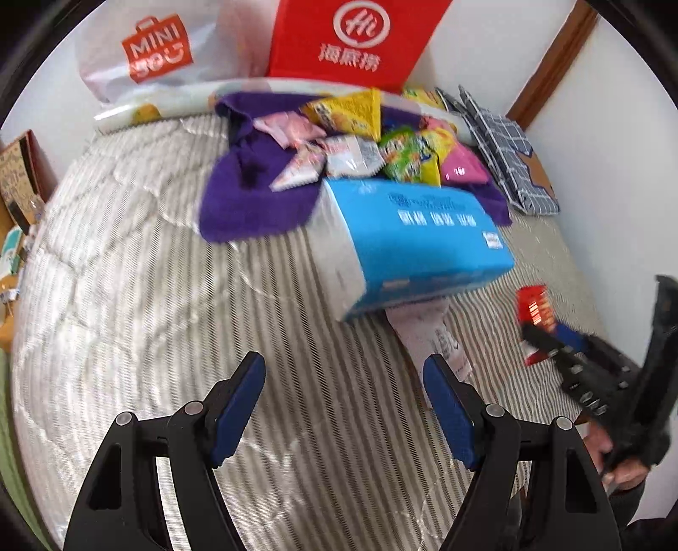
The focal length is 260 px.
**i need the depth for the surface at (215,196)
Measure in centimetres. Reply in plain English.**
It's about 16.3 centimetres away.

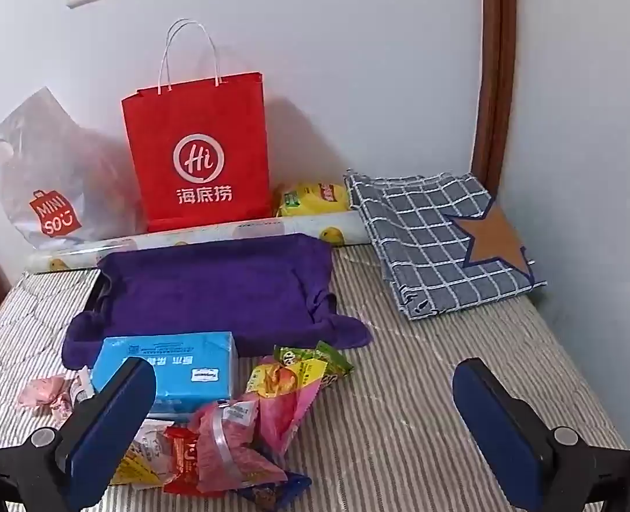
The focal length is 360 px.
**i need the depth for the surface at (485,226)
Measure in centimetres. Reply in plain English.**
It's about 57.2 centimetres away.

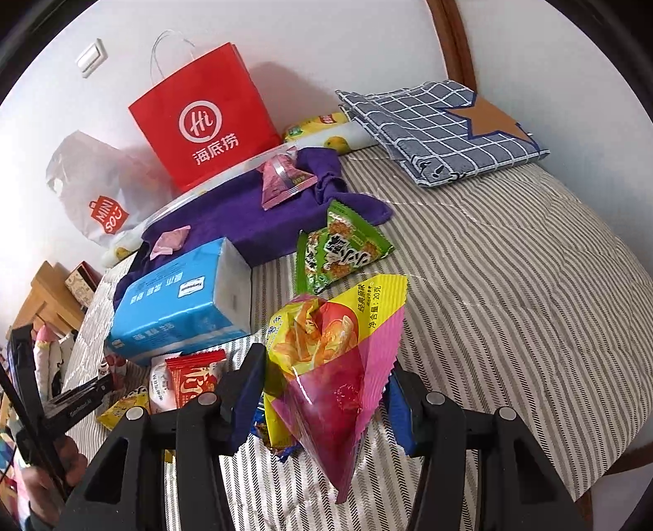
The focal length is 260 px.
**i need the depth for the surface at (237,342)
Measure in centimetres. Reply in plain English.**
It's about 20.8 centimetres away.

